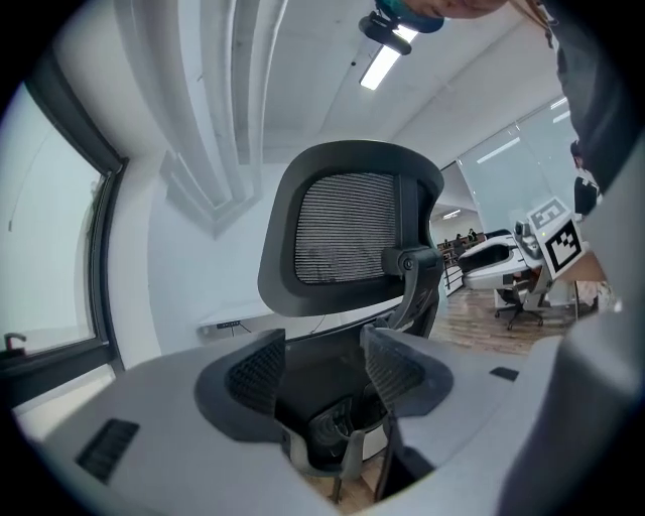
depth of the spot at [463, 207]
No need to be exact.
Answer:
The spot at [463, 207] sits about 2.9m away.
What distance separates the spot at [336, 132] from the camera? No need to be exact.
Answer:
It's about 2.1m away.
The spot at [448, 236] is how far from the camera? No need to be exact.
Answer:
Close to 3.1m.
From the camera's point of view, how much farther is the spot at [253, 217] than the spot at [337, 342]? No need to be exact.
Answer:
The gap is 1.3m.
